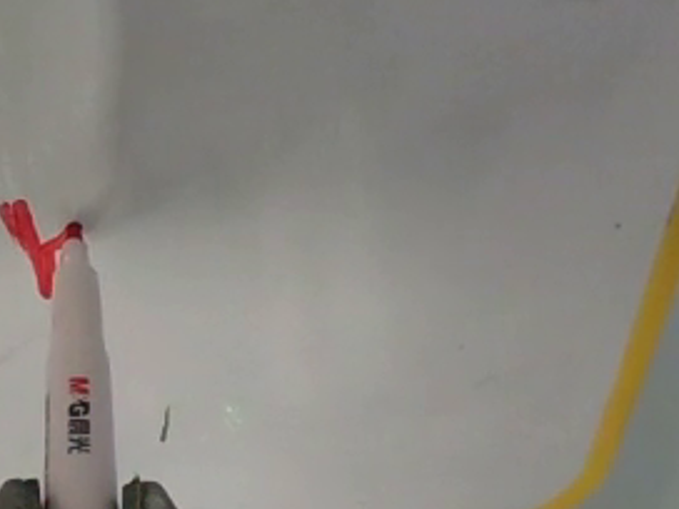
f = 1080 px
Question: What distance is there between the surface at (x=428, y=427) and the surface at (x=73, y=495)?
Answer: 134 mm

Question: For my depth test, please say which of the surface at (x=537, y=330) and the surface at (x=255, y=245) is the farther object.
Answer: The surface at (x=537, y=330)

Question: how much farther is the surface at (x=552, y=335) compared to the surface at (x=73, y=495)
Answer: 114 mm

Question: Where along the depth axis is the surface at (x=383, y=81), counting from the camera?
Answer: 190 mm

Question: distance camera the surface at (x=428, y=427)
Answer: 249 mm

